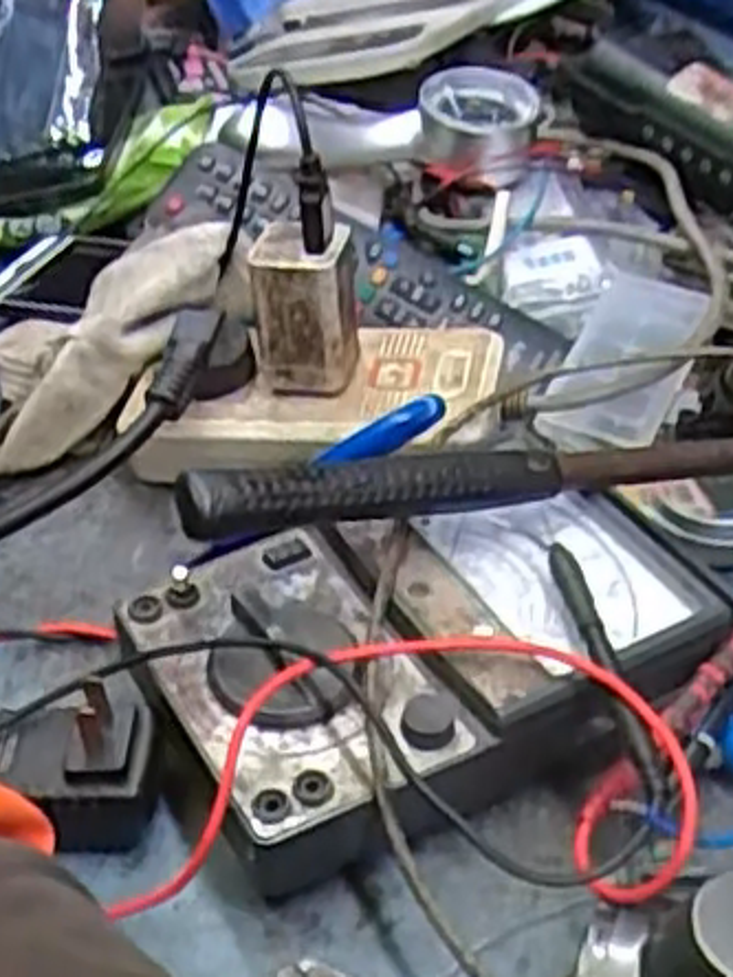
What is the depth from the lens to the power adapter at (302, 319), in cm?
49.9
